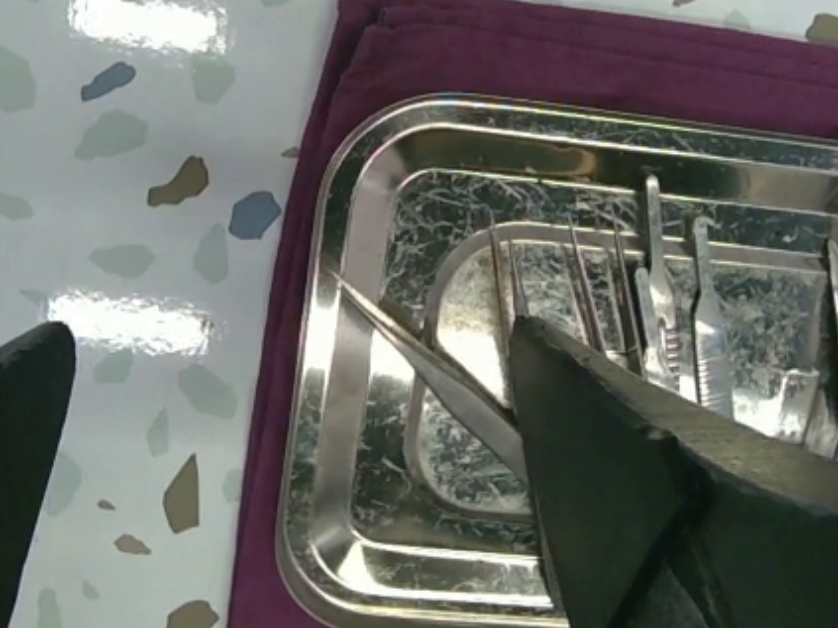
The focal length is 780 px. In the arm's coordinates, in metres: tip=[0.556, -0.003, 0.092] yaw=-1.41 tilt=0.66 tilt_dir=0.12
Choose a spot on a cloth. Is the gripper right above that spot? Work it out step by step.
Cloth: pixel (405, 44)
Going straight down, the gripper lands at: (296, 240)
Offset right in the image ≈ 0.029 m
Offset up in the image ≈ 0.055 m
Image right, in the arm's axes = (cos(yaw), sin(yaw)) = (cos(-1.41), sin(-1.41)) = (0.160, -0.987)
Image up, in the arm's axes = (-sin(yaw), cos(yaw)) = (0.987, 0.160)
Move = offset right × image right + offset up × image up = 0.029 × (0.160, -0.987) + 0.055 × (0.987, 0.160) = (0.059, -0.020) m
New position = tip + move = (0.556, -0.003) + (0.059, -0.020) = (0.615, -0.023) m
Length of the move = √(0.059² + (-0.020)²) = 0.062 m
Lined up (within 0.02 m)? 0.062 ≥ 0.02, so no
